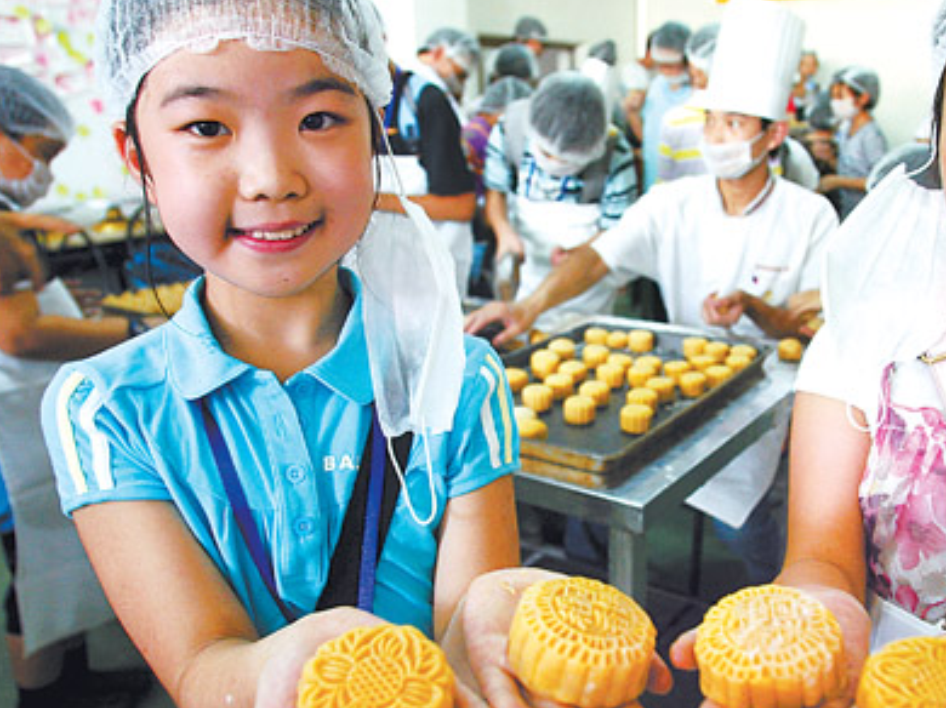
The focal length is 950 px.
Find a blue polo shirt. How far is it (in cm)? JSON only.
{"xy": [270, 452], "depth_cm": 60.5}
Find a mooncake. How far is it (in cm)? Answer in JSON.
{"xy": [939, 704], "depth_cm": 47.1}
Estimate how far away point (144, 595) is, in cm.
55.4
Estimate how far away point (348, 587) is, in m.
0.624
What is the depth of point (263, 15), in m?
0.537
